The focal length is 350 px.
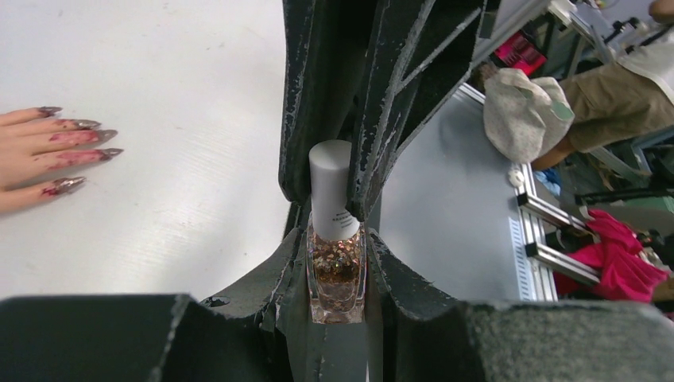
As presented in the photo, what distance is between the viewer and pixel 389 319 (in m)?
0.07

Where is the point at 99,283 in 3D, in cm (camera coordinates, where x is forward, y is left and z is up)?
(33.2, 23.6, -8.7)

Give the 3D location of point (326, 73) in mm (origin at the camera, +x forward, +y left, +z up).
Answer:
(101, 4, 35)

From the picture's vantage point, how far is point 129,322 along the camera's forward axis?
0.03 meters

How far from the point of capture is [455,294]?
57.4cm

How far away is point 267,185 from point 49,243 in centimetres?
23.8

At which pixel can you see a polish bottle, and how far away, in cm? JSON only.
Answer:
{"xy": [337, 274], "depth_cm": 11.6}

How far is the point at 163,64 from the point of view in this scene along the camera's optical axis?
1.538 feet

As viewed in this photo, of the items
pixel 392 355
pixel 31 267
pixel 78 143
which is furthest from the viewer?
pixel 78 143

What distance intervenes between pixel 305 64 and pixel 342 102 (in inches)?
0.97

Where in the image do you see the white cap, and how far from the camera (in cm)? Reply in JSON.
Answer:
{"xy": [331, 179], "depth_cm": 10.1}

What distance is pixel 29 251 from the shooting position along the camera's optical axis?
0.32 metres

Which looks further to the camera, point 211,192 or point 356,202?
point 211,192

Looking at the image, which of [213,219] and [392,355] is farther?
[213,219]

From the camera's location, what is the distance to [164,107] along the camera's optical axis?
1.455 feet

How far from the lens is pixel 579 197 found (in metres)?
2.79

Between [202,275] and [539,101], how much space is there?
73.8 centimetres

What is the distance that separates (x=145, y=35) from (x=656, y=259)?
1118 mm

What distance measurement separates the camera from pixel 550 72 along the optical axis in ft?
8.25
